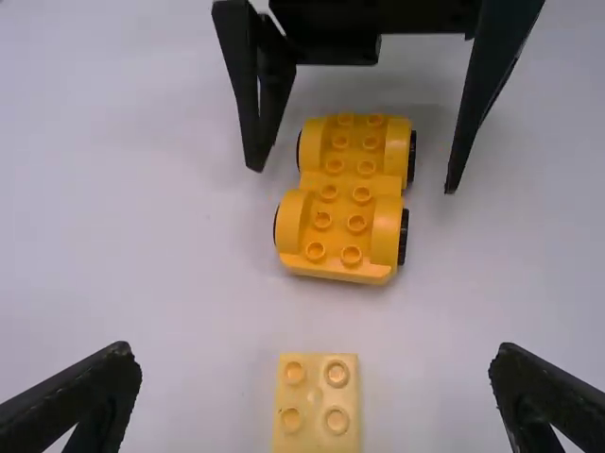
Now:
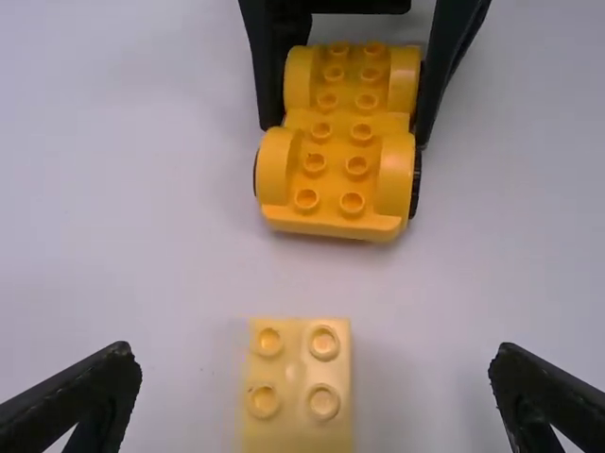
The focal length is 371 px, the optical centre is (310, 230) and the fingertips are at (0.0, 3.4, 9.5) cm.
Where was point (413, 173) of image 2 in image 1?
[400, 229]
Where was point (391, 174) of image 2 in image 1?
[382, 231]
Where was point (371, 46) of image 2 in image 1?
[372, 117]
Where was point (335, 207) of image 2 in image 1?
[337, 258]
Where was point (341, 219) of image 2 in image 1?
[343, 268]
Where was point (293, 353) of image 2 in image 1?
[312, 382]
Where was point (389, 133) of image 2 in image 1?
[384, 195]
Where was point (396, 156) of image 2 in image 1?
[387, 216]
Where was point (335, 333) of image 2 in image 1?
[345, 366]
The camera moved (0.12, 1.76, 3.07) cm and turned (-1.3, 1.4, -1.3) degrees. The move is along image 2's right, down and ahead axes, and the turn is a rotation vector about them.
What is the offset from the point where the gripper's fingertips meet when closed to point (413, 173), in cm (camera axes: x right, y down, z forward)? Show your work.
Match in image 1: (400, 229)
Lens distortion: small
Without the rotation = (400, 229) rotated by (1.3, -1.4, 1.3) degrees = (391, 223)
Shift in y = 223 - 173 = 50 px
Pixels from centre = 223 - 230 = -7 px
Depth = (focal length * move down - pixels from centre * move ahead) / shift = (371 * 1.76 - (-7) * 3.07) / 50 = (652.96 - (-21.49)) / 50 = 674.45 / 50 = 13.5 cm
Right of the camera = (x - centre x) * depth / focal length = (413 - 310) * 13.5 / 371 = 3.7 cm
Down from the camera = (y - centre y) * depth / focal length = (173 - 230) * 13.5 / 371 = -2.1 cm
From the fingertips = (right, down, depth) - fingertips = (3.7, -2.1, 13.5) - (0.0, 3.4, 9.5) = (3.7, -5.5, 4.0) cm
Between the fingers? no
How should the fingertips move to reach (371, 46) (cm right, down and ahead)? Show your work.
Match in image 1: (372, 117)
Lens distortion: small
Without the rotation = (372, 117) rotated by (1.3, -1.4, 1.3) degrees = (366, 110)
Shift in y = 110 - 46 = 64 px
Pixels from centre = 110 - 230 = -120 px
Depth = (focal length * move down - pixels from centre * move ahead) / shift = (371 * 1.76 - (-120) * 3.07) / 64 = (652.96 - (-368.4)) / 64 = 1021.36 / 64 = 16.0 cm
Right of the camera = (x - centre x) * depth / focal length = (371 - 310) * 16.0 / 371 = 2.6 cm
Down from the camera = (y - centre y) * depth / focal length = (46 - 230) * 16.0 / 371 = -7.9 cm
From the fingertips = (right, down, depth) - fingertips = (2.6, -7.9, 16.0) - (0.0, 3.4, 9.5) = (2.6, -11.3, 6.5) cm
Between the fingers? no
